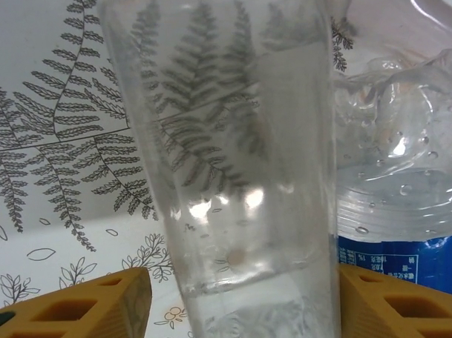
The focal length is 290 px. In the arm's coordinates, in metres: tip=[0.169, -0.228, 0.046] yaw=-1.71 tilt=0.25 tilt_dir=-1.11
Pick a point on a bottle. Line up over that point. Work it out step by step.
Bottle: pixel (224, 73)
Going straight down, the gripper lands at: (220, 223)
Offset right in the image ≈ 0.003 m
Offset up in the image ≈ 0.064 m
Image right, in the arm's axes = (cos(yaw), sin(yaw)) = (cos(-1.71), sin(-1.71)) = (-0.139, -0.990)
Image up, in the arm's axes = (-sin(yaw), cos(yaw)) = (0.990, -0.139)
Move = offset right × image right + offset up × image up = 0.003 × (-0.139, -0.990) + 0.064 × (0.990, -0.139) = (0.063, -0.012) m
Goal = tip + move = (0.169, -0.228) + (0.063, -0.012) = (0.232, -0.240) m
Length of the move = √(0.063² + (-0.012)²) = 0.064 m
Lined up to begin with (within 0.02 m)? 0.064 ≥ 0.02, so no
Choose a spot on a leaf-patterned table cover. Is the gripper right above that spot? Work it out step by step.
Leaf-patterned table cover: pixel (79, 219)
Going straight down, the gripper lands at: (220, 223)
Offset right in the image ≈ -0.058 m
Offset up in the image ≈ 0.009 m
Image right, in the arm's axes = (cos(yaw), sin(yaw)) = (cos(-1.71), sin(-1.71)) = (-0.139, -0.990)
Image up, in the arm's axes = (-sin(yaw), cos(yaw)) = (0.990, -0.139)
Move = offset right × image right + offset up × image up = -0.058 × (-0.139, -0.990) + 0.009 × (0.990, -0.139) = (0.017, 0.056) m
Goal = tip + move = (0.169, -0.228) + (0.017, 0.056) = (0.186, -0.172) m
Length of the move = √(0.017² + 0.056²) = 0.059 m
Lined up (within 0.02 m)? 0.059 ≥ 0.02, so no
